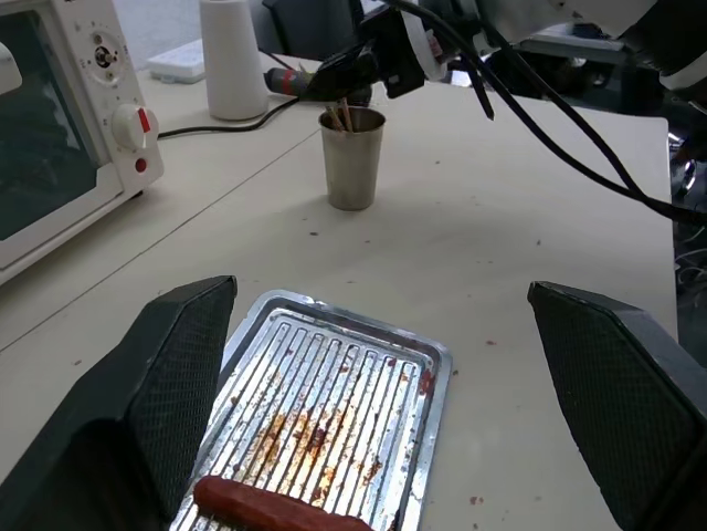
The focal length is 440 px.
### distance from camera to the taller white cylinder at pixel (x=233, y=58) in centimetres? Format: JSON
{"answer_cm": 53.0}

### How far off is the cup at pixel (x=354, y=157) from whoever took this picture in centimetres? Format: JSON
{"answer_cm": 38.3}

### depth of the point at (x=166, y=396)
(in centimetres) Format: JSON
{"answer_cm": 6.5}

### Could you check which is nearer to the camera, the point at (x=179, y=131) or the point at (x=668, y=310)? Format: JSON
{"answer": "point at (x=668, y=310)"}

